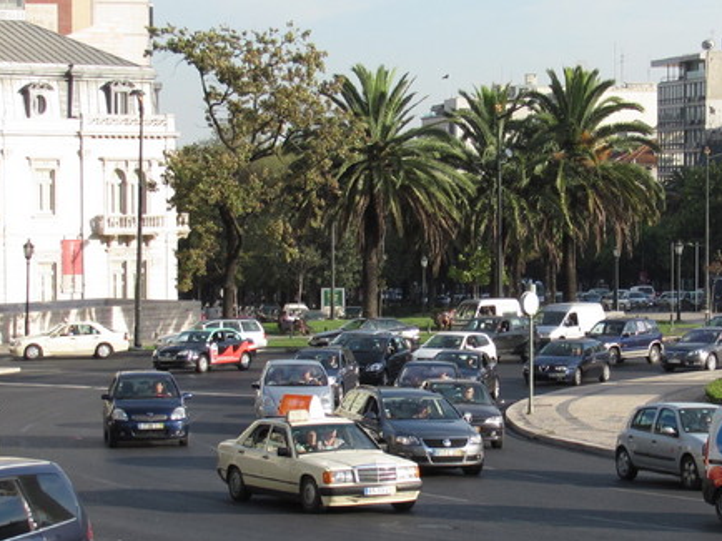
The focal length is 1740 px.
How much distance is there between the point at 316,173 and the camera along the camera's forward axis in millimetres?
70078

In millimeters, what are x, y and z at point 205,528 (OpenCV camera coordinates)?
(-2097, 3480, 23491)

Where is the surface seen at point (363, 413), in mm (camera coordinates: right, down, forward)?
(44, 2582, 31338)

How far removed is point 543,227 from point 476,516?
53403 mm

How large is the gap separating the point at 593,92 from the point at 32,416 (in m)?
39.2

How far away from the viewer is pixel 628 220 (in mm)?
77251

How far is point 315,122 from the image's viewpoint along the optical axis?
235ft

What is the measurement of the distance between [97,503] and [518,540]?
7219mm

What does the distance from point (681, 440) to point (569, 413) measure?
1410cm

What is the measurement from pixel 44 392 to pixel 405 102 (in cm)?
2463

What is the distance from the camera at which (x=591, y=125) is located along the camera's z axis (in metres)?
76.0

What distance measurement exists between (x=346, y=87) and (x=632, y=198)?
13.8 m

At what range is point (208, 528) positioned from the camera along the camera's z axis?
23519 mm

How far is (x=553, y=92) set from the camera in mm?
77000

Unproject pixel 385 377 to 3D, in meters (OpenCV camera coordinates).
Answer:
(0.72, 3.20, 52.22)

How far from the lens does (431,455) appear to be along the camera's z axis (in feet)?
97.7

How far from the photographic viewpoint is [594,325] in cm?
6666

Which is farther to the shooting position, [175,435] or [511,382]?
[511,382]

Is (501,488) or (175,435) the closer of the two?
(501,488)

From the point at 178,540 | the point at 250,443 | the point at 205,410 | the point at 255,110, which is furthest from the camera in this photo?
the point at 255,110

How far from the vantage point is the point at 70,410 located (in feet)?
150

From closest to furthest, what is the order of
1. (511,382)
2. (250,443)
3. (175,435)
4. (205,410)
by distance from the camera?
1. (250,443)
2. (175,435)
3. (205,410)
4. (511,382)
